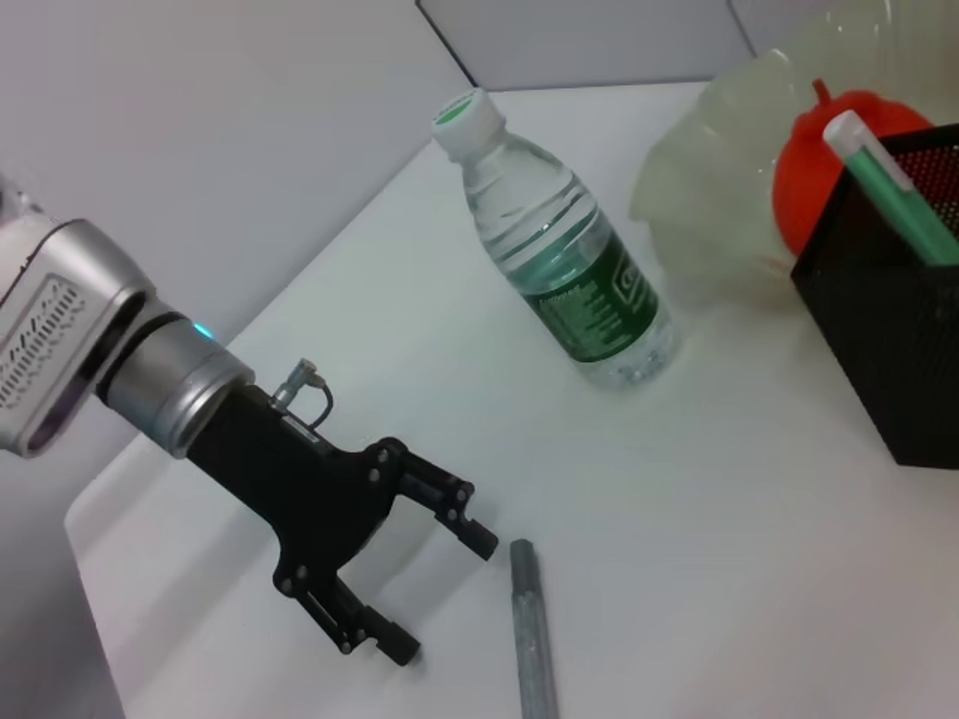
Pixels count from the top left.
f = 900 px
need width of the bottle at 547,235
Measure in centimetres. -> 5.7 centimetres
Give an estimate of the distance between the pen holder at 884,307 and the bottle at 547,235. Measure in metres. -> 0.180 metres
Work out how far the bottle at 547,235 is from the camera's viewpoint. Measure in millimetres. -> 440 millimetres
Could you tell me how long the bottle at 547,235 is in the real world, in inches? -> 7.0 inches
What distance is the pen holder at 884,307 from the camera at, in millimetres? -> 297 millimetres
